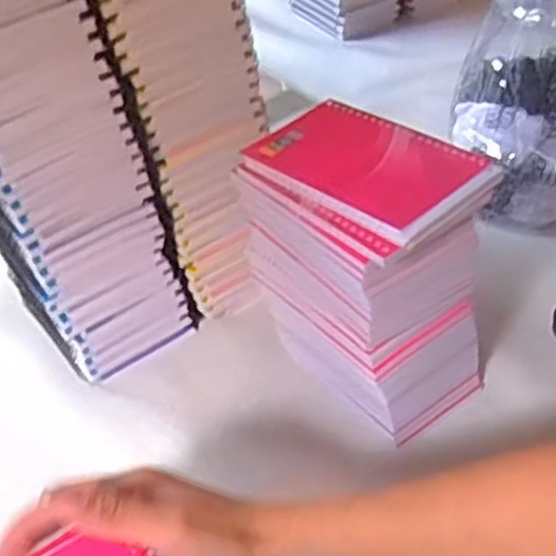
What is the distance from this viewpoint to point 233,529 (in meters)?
0.357

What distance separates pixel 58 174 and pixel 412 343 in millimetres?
236

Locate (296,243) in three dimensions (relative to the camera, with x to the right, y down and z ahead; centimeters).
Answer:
(1.2, -1.9, 44.9)

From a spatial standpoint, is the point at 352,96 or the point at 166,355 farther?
the point at 352,96

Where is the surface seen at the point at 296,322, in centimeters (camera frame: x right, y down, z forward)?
(1.4, 3.1, 50.6)

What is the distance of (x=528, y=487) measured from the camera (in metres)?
0.348

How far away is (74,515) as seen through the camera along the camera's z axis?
1.122ft

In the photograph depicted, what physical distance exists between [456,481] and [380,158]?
0.609ft

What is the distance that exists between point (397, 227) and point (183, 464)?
0.235m

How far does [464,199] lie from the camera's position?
395 millimetres

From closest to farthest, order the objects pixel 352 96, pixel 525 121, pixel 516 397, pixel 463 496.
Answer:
pixel 463 496 → pixel 516 397 → pixel 525 121 → pixel 352 96

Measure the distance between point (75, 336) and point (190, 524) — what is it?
248 mm

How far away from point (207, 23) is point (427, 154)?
0.165 metres

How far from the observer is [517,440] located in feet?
1.578

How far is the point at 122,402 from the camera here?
56.3 cm

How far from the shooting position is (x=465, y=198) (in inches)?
15.57

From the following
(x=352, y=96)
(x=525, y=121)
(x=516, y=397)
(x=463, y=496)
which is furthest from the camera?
(x=352, y=96)

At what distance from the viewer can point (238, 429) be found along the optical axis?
52.9 centimetres

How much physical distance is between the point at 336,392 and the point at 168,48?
243 mm

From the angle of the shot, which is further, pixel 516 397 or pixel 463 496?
pixel 516 397

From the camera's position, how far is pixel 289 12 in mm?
1048

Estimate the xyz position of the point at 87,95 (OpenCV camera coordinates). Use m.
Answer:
(-0.107, -0.103, 0.472)

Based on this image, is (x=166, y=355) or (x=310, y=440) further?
(x=166, y=355)
